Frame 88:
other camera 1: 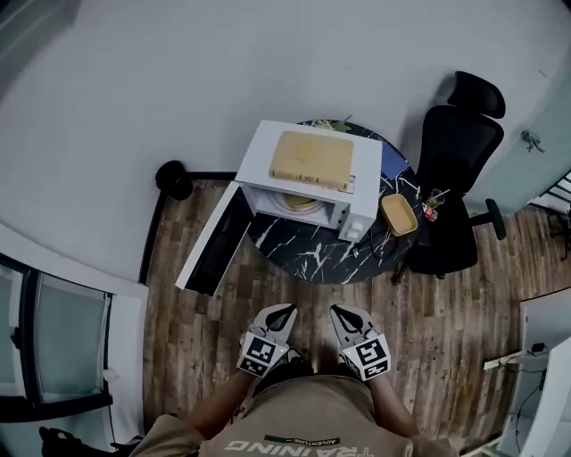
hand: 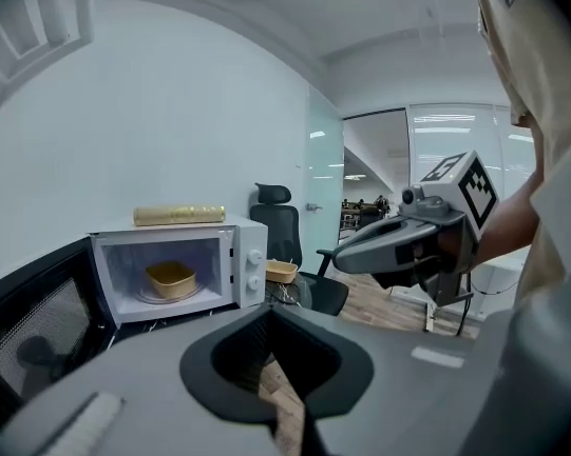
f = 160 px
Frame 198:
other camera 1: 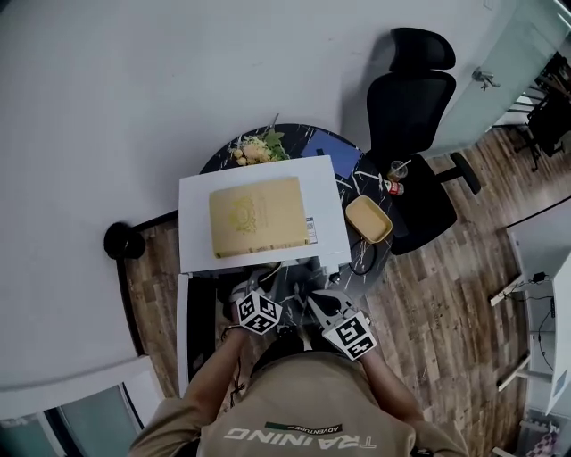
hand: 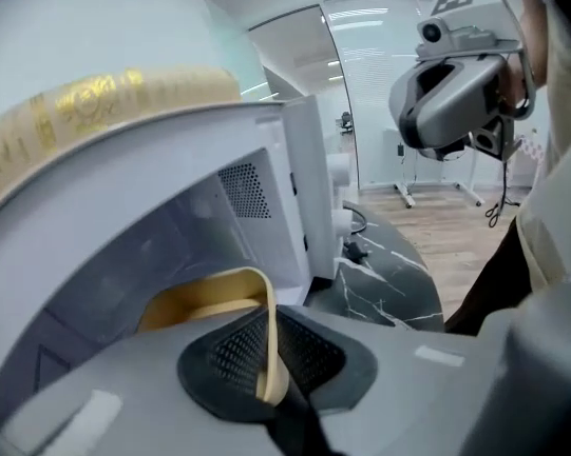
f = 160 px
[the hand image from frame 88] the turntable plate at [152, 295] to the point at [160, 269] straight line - 11.3 cm
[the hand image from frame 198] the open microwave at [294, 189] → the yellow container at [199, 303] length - 15.9 cm
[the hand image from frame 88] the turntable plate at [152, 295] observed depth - 33.8 cm
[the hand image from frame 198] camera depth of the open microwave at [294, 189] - 15.4 cm
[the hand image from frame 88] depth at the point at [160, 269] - 42.9 cm
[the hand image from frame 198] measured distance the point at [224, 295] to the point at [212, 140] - 14.0 cm
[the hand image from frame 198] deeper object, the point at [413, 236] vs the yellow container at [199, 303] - the point at [413, 236]
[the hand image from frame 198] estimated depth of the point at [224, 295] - 14.7 cm
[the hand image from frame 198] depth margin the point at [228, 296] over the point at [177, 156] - 8.9 cm
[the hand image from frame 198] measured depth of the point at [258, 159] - 11.8 cm
